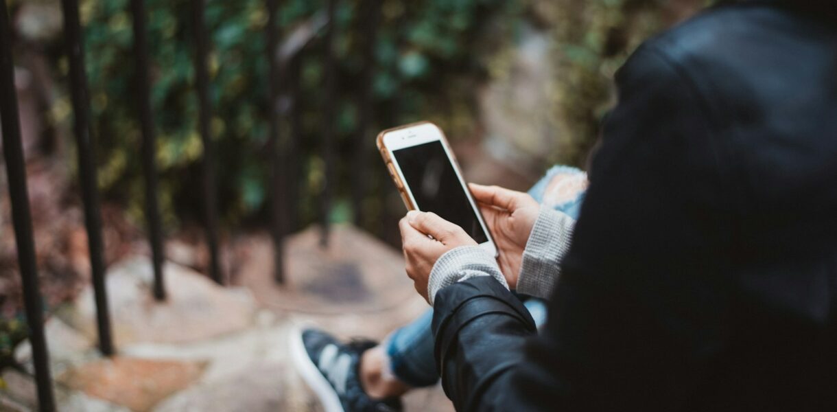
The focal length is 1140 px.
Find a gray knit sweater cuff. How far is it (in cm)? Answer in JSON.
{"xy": [545, 253], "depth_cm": 96.7}
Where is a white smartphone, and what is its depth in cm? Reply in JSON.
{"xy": [432, 176], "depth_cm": 97.5}
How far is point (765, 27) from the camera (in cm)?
76.1
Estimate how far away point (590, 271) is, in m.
0.779
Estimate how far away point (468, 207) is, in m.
1.033
